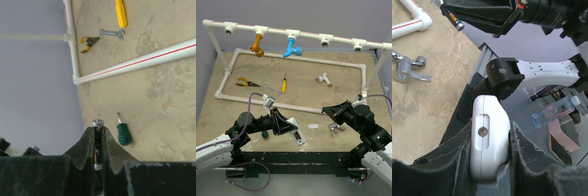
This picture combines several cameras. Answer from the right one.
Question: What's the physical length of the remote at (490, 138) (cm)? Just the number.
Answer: 4.6

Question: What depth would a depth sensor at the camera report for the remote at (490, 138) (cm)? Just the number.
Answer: 9.8

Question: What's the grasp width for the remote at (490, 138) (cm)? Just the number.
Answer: 2.0

